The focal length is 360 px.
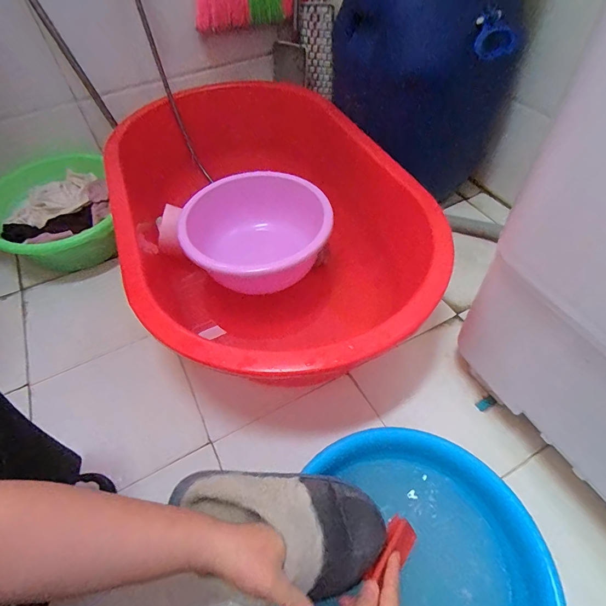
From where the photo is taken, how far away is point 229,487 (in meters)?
0.41

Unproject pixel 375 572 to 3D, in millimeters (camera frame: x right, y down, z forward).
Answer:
(84, 315, 425)

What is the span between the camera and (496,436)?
25.82 inches

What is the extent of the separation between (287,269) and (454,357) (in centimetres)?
38.6

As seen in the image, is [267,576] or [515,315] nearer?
[267,576]

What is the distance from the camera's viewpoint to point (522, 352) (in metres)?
0.66

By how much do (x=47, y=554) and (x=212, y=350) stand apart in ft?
0.85

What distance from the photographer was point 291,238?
2.782ft

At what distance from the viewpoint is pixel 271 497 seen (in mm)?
414

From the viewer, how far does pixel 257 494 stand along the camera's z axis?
0.41 metres

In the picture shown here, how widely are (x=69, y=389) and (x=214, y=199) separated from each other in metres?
0.51

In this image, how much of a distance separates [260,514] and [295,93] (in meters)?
1.12

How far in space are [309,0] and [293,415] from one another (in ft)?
3.37

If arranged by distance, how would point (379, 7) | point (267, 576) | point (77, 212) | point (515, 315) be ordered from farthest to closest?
point (77, 212), point (379, 7), point (515, 315), point (267, 576)

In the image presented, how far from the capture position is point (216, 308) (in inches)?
32.76

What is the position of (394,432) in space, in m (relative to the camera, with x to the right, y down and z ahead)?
(0.136, 0.192, 0.540)

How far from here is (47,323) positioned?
882 mm

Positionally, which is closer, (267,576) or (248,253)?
(267,576)

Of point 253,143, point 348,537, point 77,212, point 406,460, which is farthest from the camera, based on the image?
point 253,143

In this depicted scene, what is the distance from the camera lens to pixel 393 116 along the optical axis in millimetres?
825

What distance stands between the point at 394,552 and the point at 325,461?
0.14 meters

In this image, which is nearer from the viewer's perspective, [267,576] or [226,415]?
[267,576]

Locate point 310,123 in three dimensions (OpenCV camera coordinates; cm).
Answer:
(2.2, -54.4, 110.0)
